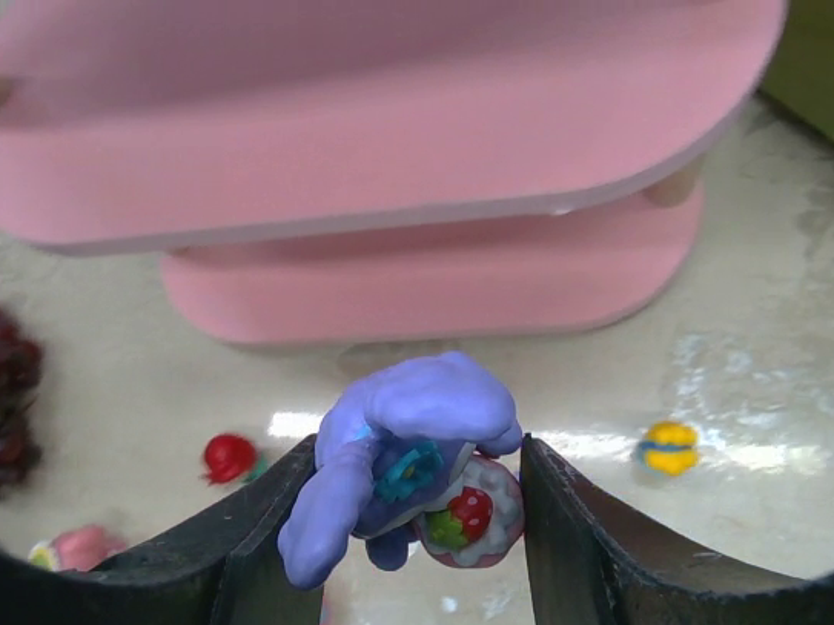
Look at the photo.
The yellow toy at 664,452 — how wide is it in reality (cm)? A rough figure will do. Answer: That'd be about 3 cm.
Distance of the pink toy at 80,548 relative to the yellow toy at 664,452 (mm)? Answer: About 378 mm apart.
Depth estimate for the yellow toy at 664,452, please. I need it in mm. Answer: That's 336 mm.
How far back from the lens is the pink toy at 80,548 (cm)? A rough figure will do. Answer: The depth is 40 cm.
